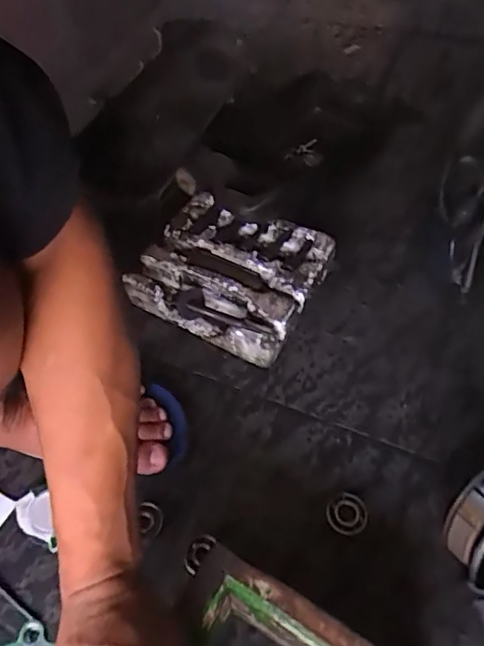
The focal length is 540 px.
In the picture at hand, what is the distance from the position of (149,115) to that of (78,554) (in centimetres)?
64.7

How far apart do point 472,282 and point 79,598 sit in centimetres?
54.9

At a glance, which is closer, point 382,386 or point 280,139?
point 382,386

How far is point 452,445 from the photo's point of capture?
584 mm

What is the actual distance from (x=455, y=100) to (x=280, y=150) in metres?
0.326

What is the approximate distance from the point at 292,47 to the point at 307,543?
1.063 meters

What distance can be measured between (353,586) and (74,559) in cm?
26.8

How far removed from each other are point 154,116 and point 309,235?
0.316m

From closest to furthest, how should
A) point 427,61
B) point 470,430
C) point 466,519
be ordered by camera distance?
point 466,519 < point 470,430 < point 427,61

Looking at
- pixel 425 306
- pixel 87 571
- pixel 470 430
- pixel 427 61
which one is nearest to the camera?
pixel 87 571

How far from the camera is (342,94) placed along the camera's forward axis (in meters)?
0.870

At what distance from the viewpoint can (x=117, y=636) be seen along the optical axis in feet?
1.120

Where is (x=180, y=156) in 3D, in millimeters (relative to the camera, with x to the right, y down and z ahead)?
(-91, -245, 772)

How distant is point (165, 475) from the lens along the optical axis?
1.865 feet

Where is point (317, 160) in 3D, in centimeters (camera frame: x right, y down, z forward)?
(12.1, -26.1, 84.5)

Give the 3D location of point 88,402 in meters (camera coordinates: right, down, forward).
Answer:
(-0.101, 0.052, 0.357)

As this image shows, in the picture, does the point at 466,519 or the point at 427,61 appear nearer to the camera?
the point at 466,519

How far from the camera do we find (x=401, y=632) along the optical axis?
492 mm

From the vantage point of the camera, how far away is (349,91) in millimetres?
861

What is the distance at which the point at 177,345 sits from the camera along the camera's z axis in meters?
0.670

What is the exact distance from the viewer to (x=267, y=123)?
0.952 meters

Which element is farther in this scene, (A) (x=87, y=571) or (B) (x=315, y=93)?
(B) (x=315, y=93)

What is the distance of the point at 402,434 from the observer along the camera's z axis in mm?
599
